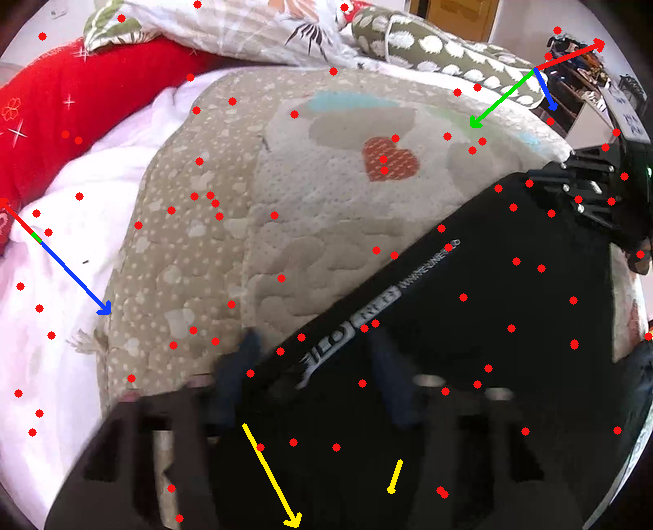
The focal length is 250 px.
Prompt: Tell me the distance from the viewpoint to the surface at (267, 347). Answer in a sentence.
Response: The range from the camera to the surface at (267, 347) is 11.9 cm.

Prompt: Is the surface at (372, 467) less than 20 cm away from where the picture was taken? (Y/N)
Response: Y.

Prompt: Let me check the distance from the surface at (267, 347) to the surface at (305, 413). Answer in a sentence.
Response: Between the surface at (267, 347) and the surface at (305, 413), the distance is 3.7 cm.

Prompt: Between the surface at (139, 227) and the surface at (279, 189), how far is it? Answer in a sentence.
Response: The surface at (279, 189) and the surface at (139, 227) sit about 10.0 cm from each other.

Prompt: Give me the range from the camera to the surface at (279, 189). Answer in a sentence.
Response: The surface at (279, 189) lies at roughly 15.6 cm from the camera.

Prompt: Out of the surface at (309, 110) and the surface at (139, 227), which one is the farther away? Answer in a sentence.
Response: Given the surface at (309, 110) and the surface at (139, 227), the farther one from the lens is the surface at (309, 110).

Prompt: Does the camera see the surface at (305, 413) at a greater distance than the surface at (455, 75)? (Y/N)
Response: N.

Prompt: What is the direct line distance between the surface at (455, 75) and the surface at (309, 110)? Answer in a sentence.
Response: As the crow flies, the surface at (455, 75) to the surface at (309, 110) is 32.4 cm.

